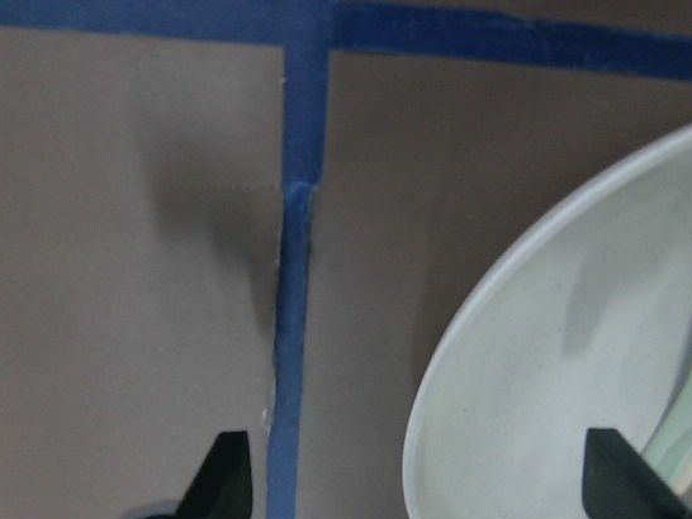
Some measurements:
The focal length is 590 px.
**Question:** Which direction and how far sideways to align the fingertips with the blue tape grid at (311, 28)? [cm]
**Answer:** left by 2.5 cm

